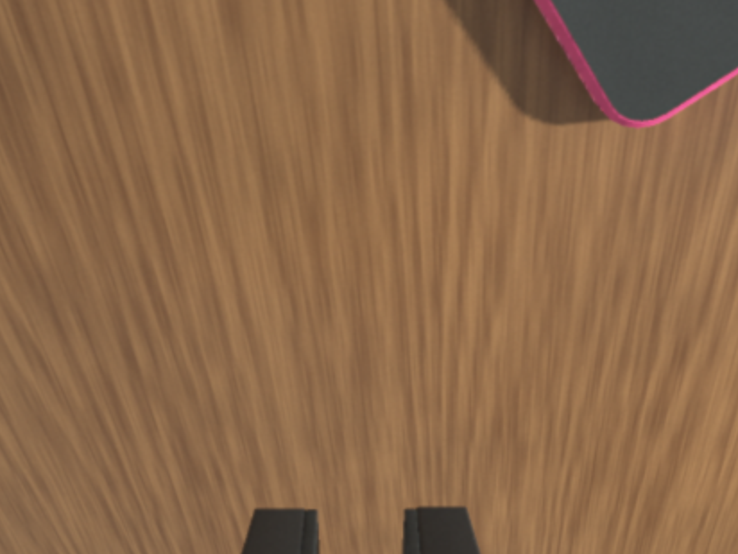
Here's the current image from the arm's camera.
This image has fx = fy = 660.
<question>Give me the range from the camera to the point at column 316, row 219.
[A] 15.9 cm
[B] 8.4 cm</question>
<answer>A</answer>
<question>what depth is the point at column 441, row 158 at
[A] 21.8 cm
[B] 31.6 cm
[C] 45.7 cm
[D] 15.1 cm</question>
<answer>D</answer>
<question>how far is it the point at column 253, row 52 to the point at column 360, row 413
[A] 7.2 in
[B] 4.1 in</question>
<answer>B</answer>
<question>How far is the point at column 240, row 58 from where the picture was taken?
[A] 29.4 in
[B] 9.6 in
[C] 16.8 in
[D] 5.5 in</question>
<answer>D</answer>
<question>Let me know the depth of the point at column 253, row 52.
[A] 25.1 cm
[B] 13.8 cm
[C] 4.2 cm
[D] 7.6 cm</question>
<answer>B</answer>
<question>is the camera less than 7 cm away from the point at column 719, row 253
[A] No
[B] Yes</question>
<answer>A</answer>
